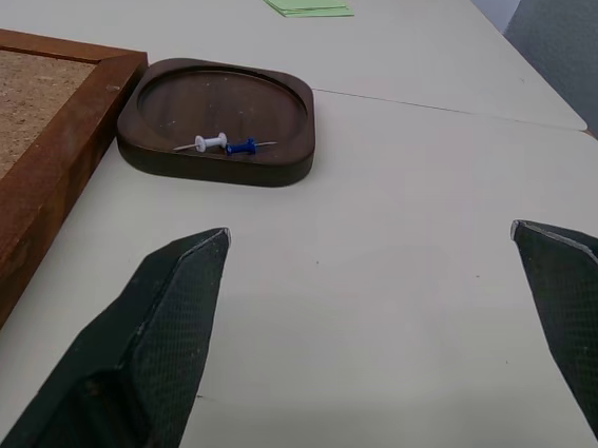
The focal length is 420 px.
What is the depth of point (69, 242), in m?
0.143
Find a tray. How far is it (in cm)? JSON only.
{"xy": [215, 122], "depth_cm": 20.3}
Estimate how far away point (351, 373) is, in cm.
12.9
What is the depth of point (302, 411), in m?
0.115
